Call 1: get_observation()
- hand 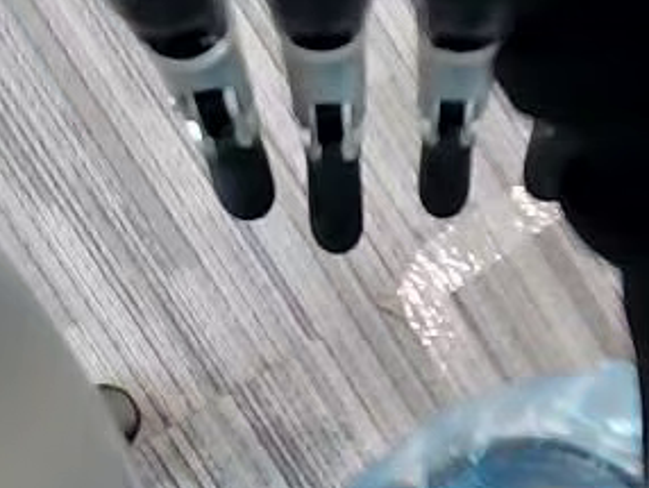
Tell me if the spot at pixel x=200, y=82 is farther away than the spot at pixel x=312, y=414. no
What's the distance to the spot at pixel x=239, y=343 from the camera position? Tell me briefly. Approximately 0.590 metres.
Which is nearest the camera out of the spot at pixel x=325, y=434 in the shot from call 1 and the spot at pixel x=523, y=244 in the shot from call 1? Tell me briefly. The spot at pixel x=325, y=434 in the shot from call 1.
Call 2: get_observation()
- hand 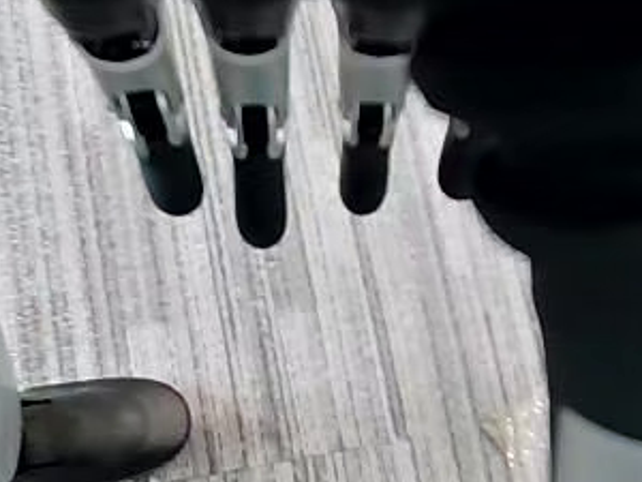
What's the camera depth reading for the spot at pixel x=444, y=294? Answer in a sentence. It's 0.531 metres away.
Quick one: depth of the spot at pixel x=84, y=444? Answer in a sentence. It's 0.362 metres away.
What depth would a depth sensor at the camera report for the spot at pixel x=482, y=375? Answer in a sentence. Its depth is about 0.514 metres.
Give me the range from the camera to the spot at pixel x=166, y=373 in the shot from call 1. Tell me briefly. About 0.566 metres from the camera.
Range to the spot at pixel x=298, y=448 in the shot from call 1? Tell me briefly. Roughly 0.571 metres.
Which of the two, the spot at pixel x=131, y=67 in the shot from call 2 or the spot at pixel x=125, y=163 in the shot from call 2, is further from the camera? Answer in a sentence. The spot at pixel x=125, y=163 in the shot from call 2 is further away.
